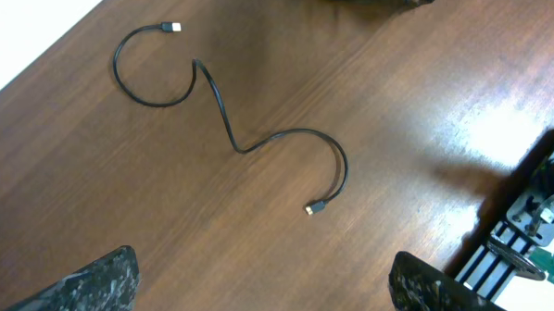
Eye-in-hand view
the spot at pixel (117,287) depth	8.0 centimetres
lens-to-spot at pixel (157,250) distance	45.8 centimetres
distance the spot at pixel (232,122) to the spot at pixel (117,287)	42.9 centimetres
the spot at pixel (232,122) z distance from camera	49.8 centimetres
the spot at pixel (342,46) camera depth	52.4 centimetres
